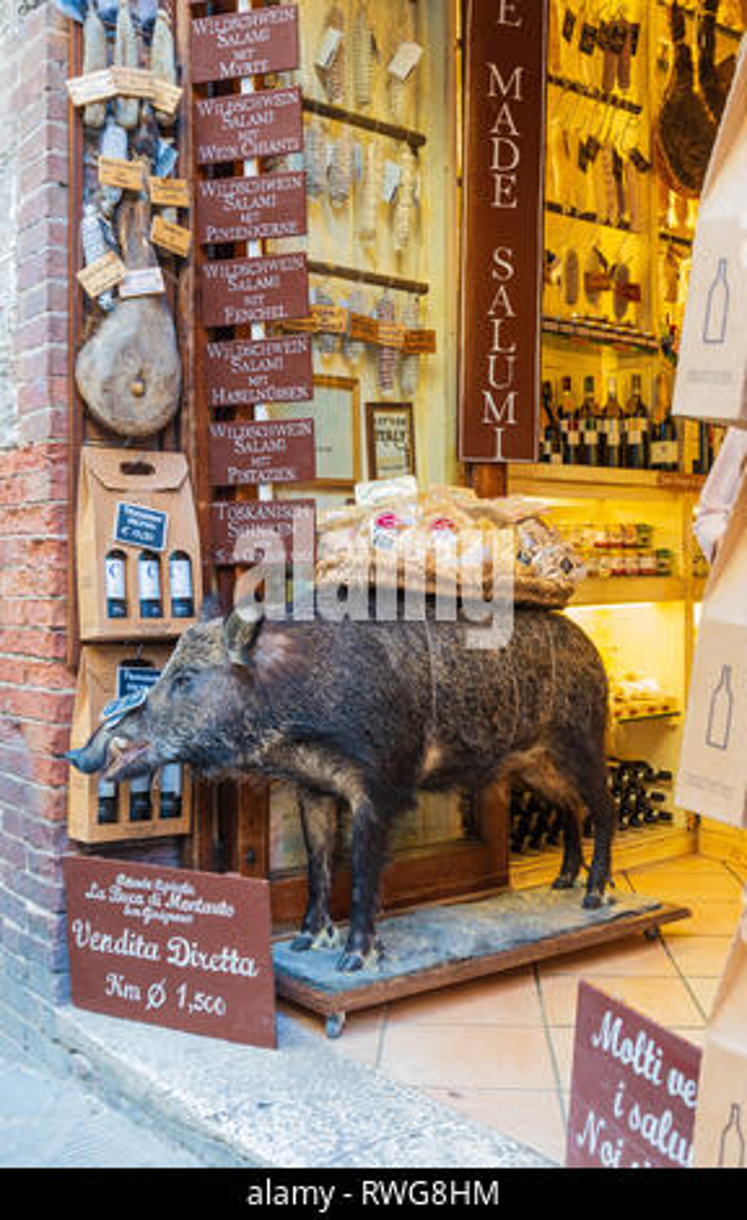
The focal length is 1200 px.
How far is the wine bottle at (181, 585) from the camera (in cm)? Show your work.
Edges: (179, 551), (183, 619)
Actual size ≈ 19.3 cm
Apparent size = sqrt((183 - 179)^2 + (619 - 551)^2) = 68 px
Distance = focal length * actual size / apparent size = 1200 * 19.3 / 68 = 340.6 cm
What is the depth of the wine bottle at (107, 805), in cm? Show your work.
Edges: (107, 782), (107, 824)
Actual size ≈ 11.5 cm
Apparent size = 824 - 782 = 42 px
Distance = focal length * actual size / apparent size = 1200 * 11.5 / 42 = 328.6 cm
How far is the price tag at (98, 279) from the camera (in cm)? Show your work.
Edges: (81, 289), (123, 263)
Actual size ≈ 13.4 cm
Apparent size = sqrt((123 - 81)^2 + (289 - 263)^2) = 49 px
Distance = focal length * actual size / apparent size = 1200 * 13.4 / 49 = 328.2 cm
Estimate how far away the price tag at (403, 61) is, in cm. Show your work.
Edges: (416, 42), (397, 79)
Actual size ≈ 14.3 cm
Apparent size = sqrt((416 - 397)^2 + (79 - 42)^2) = 42 px
Distance = focal length * actual size / apparent size = 1200 * 14.3 / 42 = 408.6 cm
